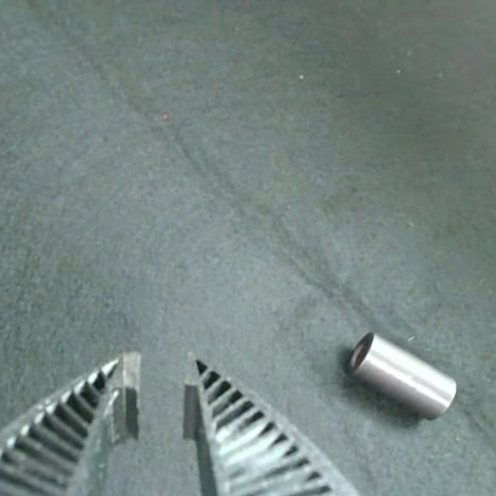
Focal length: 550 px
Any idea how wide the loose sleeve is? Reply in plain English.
It measures about 1.7 cm.
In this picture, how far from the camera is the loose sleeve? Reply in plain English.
Somewhere near 19.6 cm.
